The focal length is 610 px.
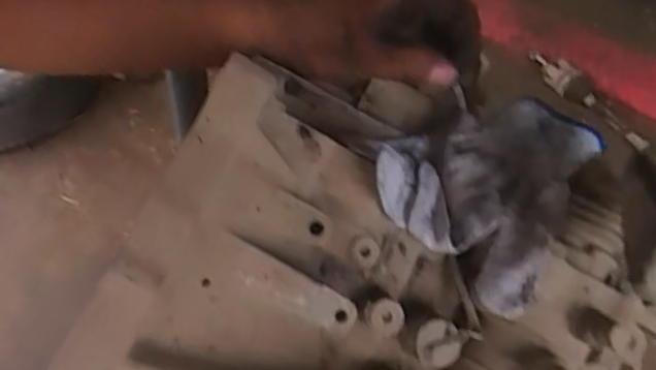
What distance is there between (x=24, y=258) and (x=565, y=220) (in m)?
1.42

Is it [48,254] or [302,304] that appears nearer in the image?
[302,304]

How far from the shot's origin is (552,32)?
2.09 metres

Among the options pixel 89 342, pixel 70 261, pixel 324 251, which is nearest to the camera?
pixel 89 342

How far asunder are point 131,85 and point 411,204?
4.984 ft

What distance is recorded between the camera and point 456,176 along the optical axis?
0.38 meters

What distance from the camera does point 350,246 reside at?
35.3 centimetres

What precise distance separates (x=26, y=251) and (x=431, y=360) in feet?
4.53

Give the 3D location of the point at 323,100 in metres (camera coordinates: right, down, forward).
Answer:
(-0.003, -0.055, 0.400)

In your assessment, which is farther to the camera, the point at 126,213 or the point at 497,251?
the point at 126,213

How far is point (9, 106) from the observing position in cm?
142.8

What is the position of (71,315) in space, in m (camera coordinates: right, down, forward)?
(-0.599, 0.305, 1.421)

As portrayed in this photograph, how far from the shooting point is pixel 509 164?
37.5 cm

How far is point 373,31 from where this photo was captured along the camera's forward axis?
384 mm

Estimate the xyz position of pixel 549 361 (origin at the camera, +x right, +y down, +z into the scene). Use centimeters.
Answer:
(11.6, 9.2, 32.0)

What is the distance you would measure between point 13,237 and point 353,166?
1393mm

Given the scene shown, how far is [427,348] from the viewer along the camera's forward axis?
0.34m

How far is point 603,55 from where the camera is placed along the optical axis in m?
1.98

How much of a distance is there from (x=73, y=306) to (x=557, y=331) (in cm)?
134.1

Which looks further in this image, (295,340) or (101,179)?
(101,179)

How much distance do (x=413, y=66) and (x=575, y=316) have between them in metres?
0.17

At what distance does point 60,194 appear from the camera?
154.9 centimetres

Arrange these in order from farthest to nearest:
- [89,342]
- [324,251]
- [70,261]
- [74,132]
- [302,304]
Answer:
[74,132], [70,261], [324,251], [302,304], [89,342]
